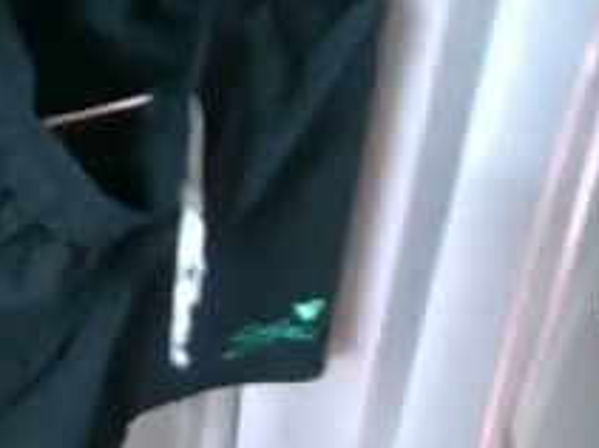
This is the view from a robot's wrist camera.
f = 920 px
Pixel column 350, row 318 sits 96.5 centimeters from the camera.
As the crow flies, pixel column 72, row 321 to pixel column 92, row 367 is 4.4 centimeters.
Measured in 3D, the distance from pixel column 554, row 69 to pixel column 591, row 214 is 12.8 centimeters.
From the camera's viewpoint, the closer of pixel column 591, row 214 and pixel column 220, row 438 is pixel column 591, row 214.
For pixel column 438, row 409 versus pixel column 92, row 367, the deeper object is pixel column 438, row 409.
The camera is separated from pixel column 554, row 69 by 67.5 centimeters.
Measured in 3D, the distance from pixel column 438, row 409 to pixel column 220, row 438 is 34.5 centimeters.
